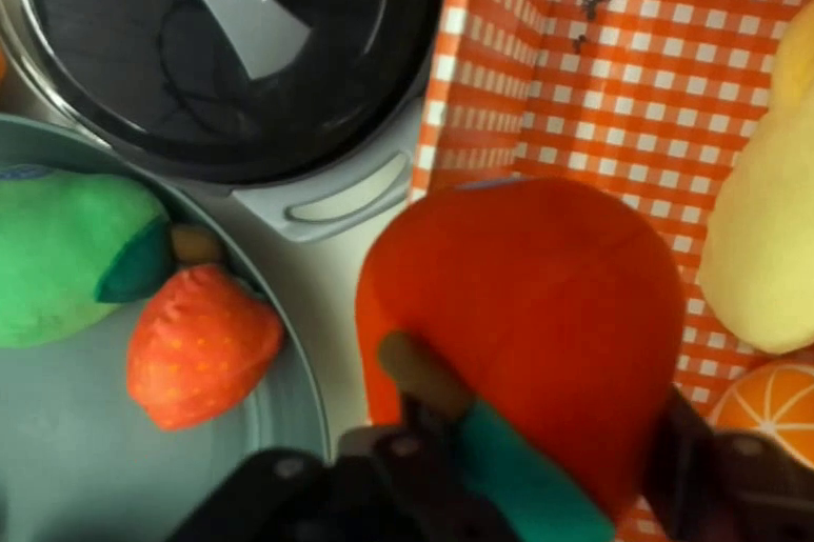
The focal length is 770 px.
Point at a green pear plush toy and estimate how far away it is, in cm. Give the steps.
Position in the image: (39, 240)
Opposite edges: (7, 168), (86, 327)
Apparent size = √((86 - 7)² + (327 - 168)²) = 178 px
Actual size ≈ 5.9 cm
Distance from the camera = focal length × actual size / apparent size = 770 × 5.9 / 178 = 25.5 cm
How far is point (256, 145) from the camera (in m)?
0.20
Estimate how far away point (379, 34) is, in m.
0.20
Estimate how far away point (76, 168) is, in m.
0.28
